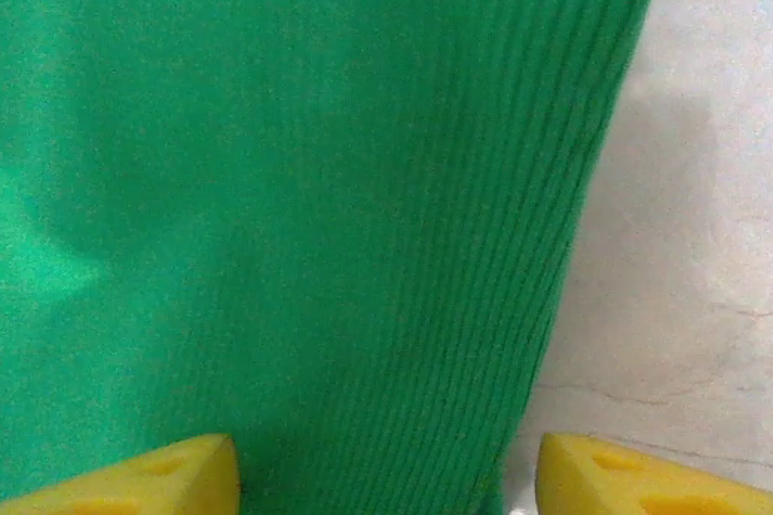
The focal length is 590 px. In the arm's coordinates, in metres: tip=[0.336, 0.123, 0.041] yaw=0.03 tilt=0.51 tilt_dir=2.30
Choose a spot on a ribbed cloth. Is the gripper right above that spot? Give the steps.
Ribbed cloth: pixel (253, 145)
Where the gripper would land: (397, 450)
Offset right in the image ≈ -0.026 m
Offset up in the image ≈ 0.053 m
Image right, in the arm's axes = (cos(yaw), sin(yaw)) = (cos(0.03), sin(0.03)) = (1.000, 0.030)
Image up, in the arm's axes = (-sin(yaw), cos(yaw)) = (-0.030, 1.000)
Move = offset right × image right + offset up × image up = -0.026 × (1.000, 0.030) + 0.053 × (-0.030, 1.000) = (-0.028, 0.052) m
New position = tip + move = (0.336, 0.123) + (-0.028, 0.052) = (0.308, 0.175) m
Length of the move = √((-0.028)² + 0.052²) = 0.059 m
Lined up (within 0.02 m)? 0.059 ≥ 0.02, so no
